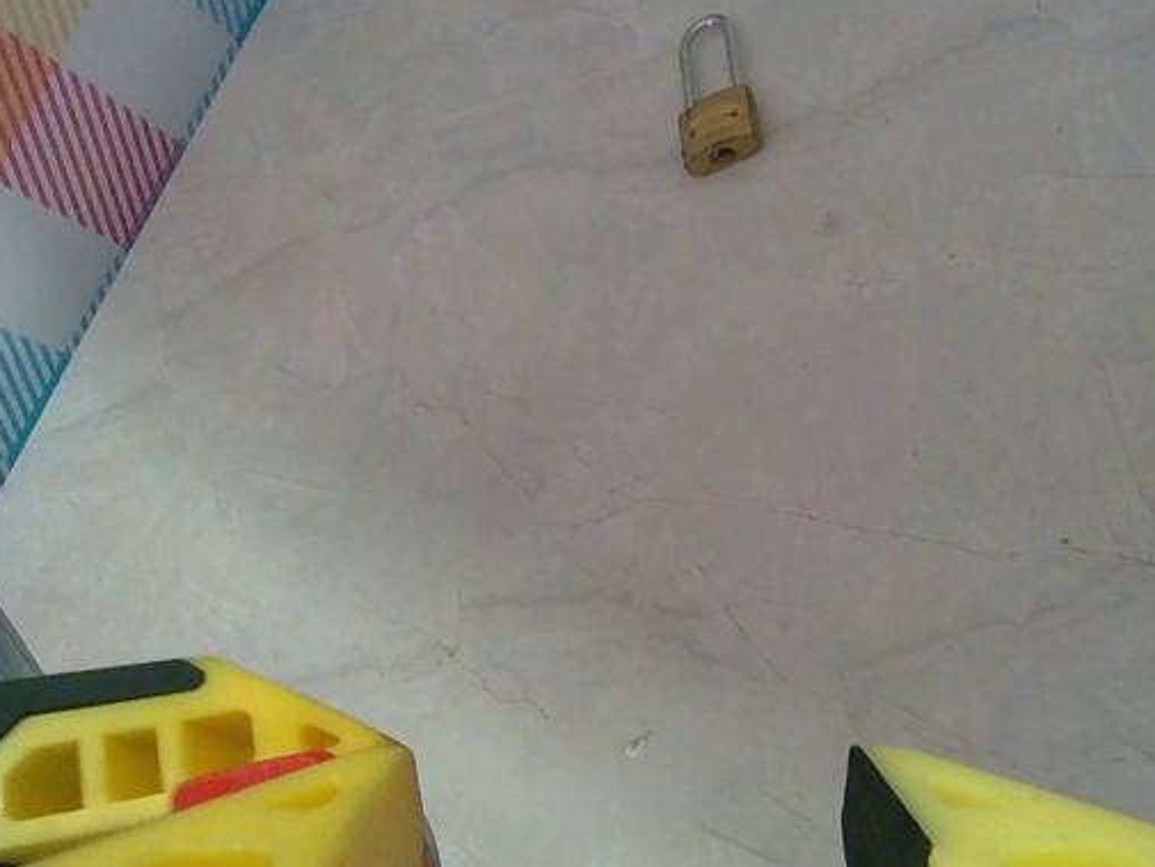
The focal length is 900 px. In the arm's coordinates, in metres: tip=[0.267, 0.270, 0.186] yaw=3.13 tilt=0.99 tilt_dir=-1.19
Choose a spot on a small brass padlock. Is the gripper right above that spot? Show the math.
Small brass padlock: at (717, 99)
Spot straight below the gripper: (973, 829)
Error right in the image ≈ -0.047 m
Error up in the image ≈ 0.257 m
Image right, in the arm's axes = (cos(yaw), sin(yaw)) = (cos(3.13), sin(3.13)) = (-1.000, 0.012)
Image up, in the arm's axes = (-sin(yaw), cos(yaw)) = (-0.012, -1.000)
Move = error right * image right + error up * image up = -0.047 * (-1.000, 0.012) + 0.257 * (-0.012, -1.000) = (0.044, -0.258) m
Target = tip + move = (0.267, 0.270) + (0.044, -0.258) = (0.311, 0.012) m
Distance to move = sqrt(0.044^2 + (-0.258)^2) = 0.262 m
Lined up (within 0.02 m)? 0.262 >= 0.02, so no
